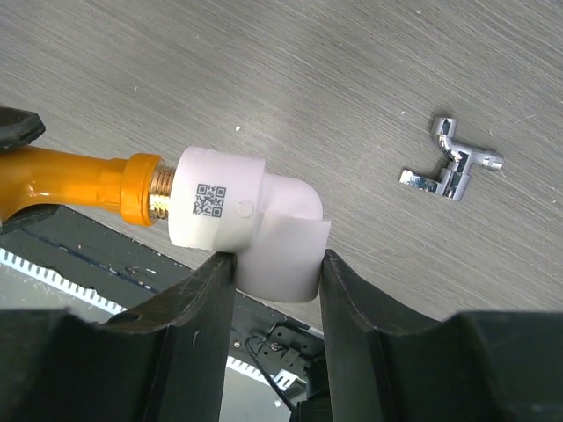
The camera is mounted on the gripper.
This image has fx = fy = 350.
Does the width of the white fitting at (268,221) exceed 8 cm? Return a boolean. False
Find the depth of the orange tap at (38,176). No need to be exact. Around 12 cm.
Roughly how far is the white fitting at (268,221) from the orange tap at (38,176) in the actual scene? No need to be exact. Around 8 cm.
